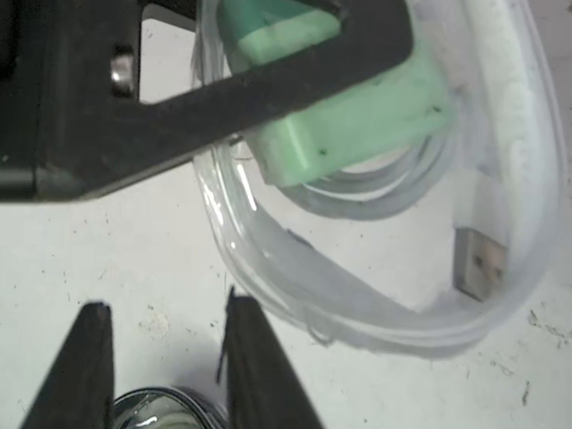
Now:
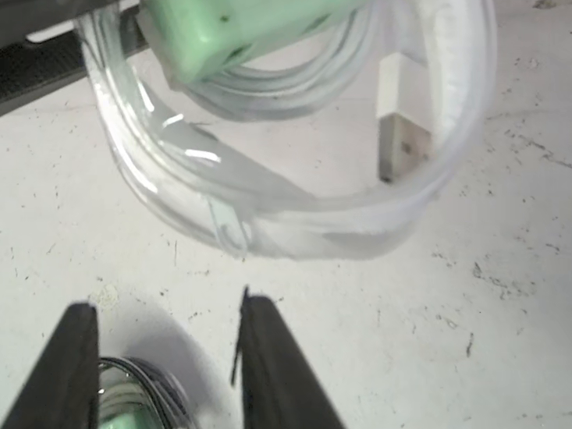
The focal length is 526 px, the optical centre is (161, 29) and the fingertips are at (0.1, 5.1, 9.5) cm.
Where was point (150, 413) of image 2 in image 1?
out of view
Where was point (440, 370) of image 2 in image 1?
[495, 418]
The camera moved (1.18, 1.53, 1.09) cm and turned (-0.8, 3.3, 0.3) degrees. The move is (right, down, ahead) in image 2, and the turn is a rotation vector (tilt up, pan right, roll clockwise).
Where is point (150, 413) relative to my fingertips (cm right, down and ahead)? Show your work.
In image 1: out of view, so can't triangulate
Depth ≈ 23.0 cm
Right of the camera ≈ -0.5 cm
Down from the camera ≈ 15.7 cm
From the fingertips = (right, down, depth) − fingertips = (-0.5, 15.7, 23.0) − (0.1, 5.1, 9.5) = (-0.6, 10.6, 13.5) cm
Between the fingers? no
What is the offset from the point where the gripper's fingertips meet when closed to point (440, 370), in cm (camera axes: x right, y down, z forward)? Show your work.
In image 1: (495, 418)
Lens distortion: small, but non-square pixels can throw off triangulation
Depth ≈ 21.7 cm
Right of the camera ≈ 11.5 cm
Down from the camera ≈ 13.2 cm
From the fingertips = (right, down, depth) − fingertips = (11.5, 13.2, 21.7) − (0.1, 5.1, 9.5) = (11.4, 8.1, 12.2) cm
Between the fingers? no
